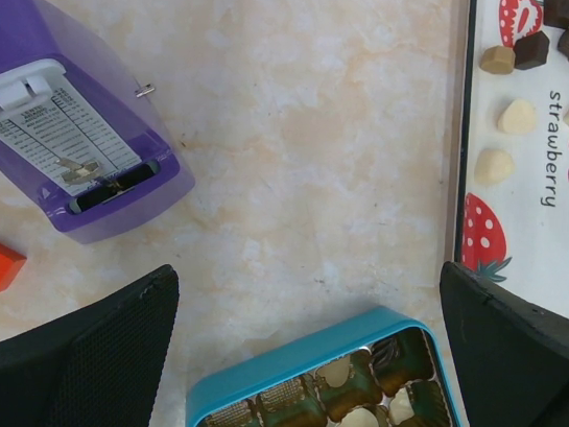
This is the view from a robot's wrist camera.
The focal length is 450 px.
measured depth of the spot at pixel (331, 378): 13 inches.
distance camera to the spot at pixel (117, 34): 13 inches.
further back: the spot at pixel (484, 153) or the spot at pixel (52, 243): The spot at pixel (484, 153).
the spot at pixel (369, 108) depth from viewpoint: 15 inches.
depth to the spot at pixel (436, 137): 15 inches.
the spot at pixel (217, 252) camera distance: 14 inches.
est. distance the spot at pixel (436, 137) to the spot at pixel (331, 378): 9 inches.
